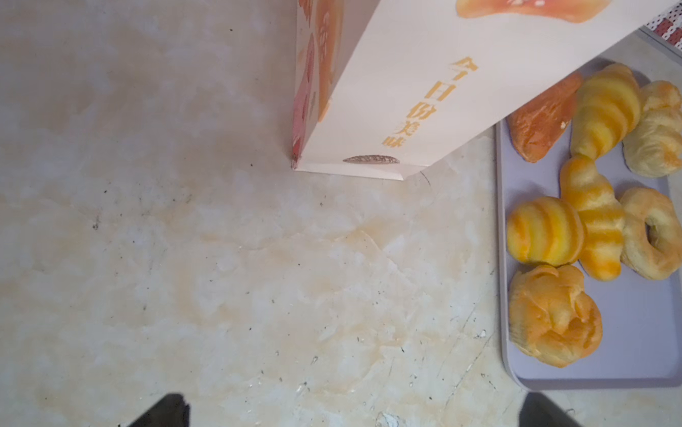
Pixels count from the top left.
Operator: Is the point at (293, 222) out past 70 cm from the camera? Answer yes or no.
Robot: No
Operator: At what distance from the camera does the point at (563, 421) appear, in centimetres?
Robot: 7.6 cm
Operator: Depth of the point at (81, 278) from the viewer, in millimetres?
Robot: 247 mm
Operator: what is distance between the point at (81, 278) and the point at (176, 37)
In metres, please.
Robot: 0.193 m
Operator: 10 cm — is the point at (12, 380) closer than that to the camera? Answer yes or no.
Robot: No
